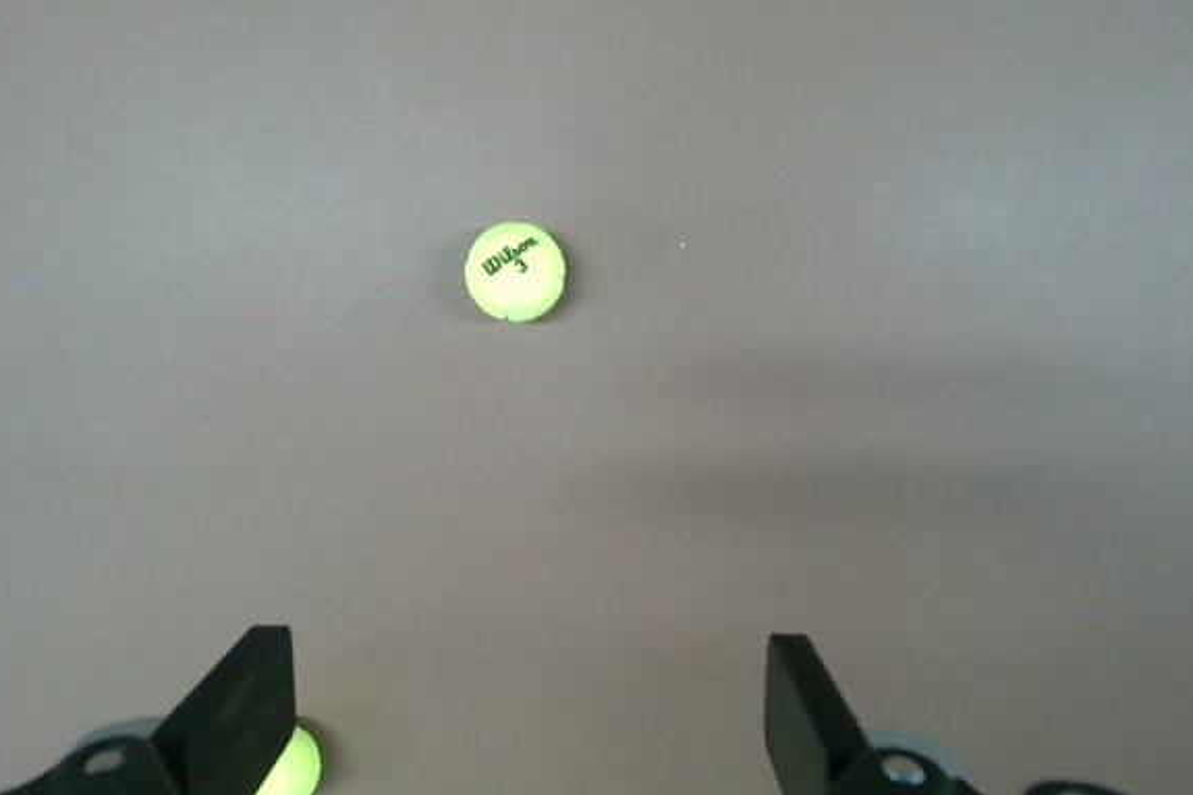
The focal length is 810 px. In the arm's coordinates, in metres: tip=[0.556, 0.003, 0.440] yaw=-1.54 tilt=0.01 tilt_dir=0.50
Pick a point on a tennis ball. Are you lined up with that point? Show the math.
Tennis ball: at (517, 262)
Spot straight below the gripper: (571, 410)
Error right in the picture ≈ -0.033 m
Error up in the picture ≈ 0.108 m
Picture right, in the arm's axes = (cos(yaw), sin(yaw)) = (cos(-1.54), sin(-1.54)) = (0.031, -1.000)
Picture up, in the arm's axes = (-sin(yaw), cos(yaw)) = (1.000, 0.031)
Move = error right × picture right + error up × picture up = -0.033 × (0.031, -1.000) + 0.108 × (1.000, 0.031) = (0.107, 0.036) m
Target = tip + move = (0.556, 0.003) + (0.107, 0.036) = (0.663, 0.039) m
Distance to move = √(0.107² + 0.036²) = 0.113 m
Lined up (within 0.02 m)? 0.113 ≥ 0.02, so no
